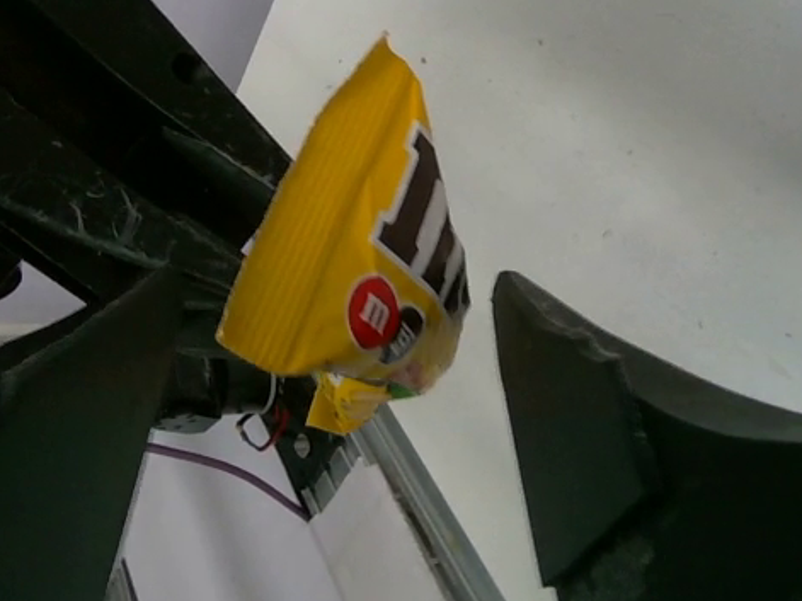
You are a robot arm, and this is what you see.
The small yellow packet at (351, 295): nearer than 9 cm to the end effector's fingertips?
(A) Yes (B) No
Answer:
A
